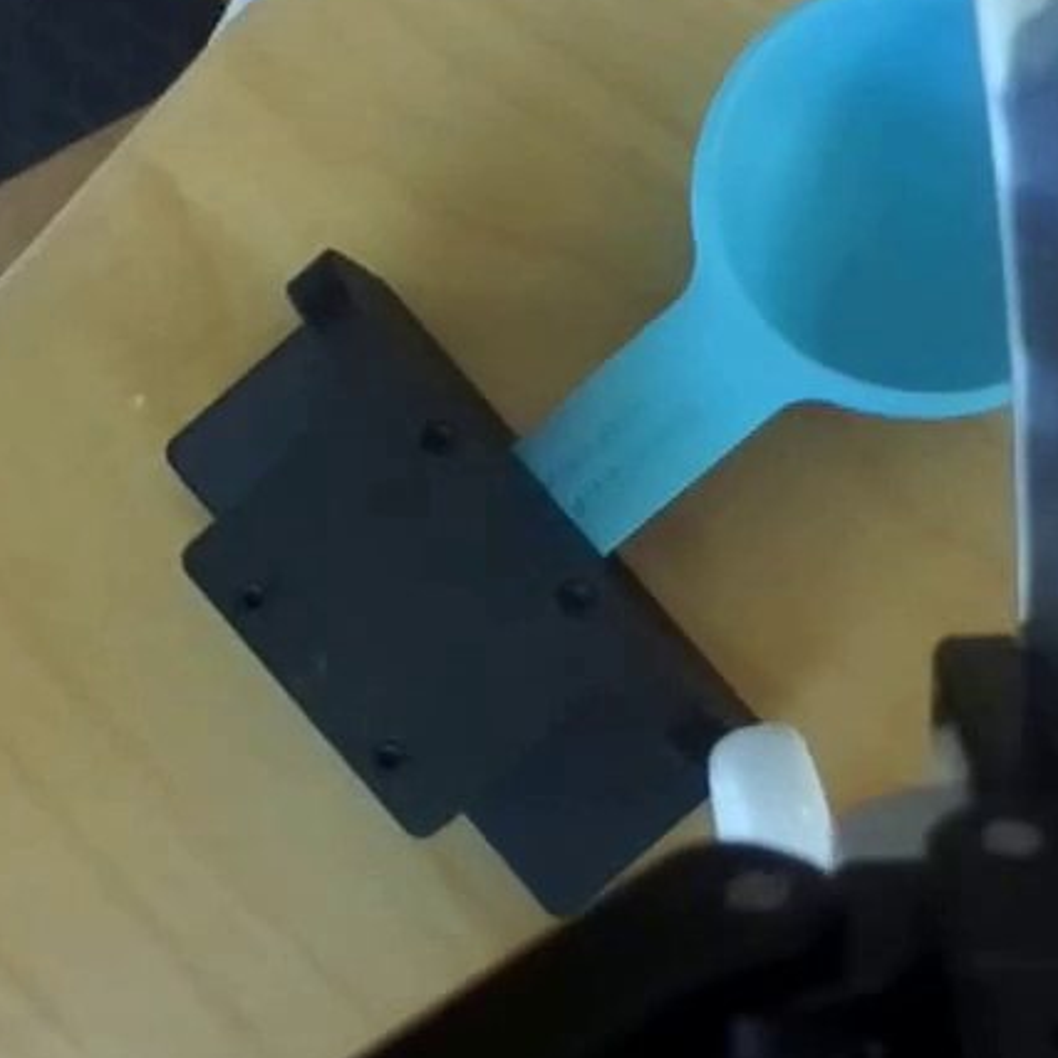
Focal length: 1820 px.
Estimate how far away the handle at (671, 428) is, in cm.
27.2
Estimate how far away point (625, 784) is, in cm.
28.4
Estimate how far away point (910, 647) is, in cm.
31.0
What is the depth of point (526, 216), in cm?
31.1
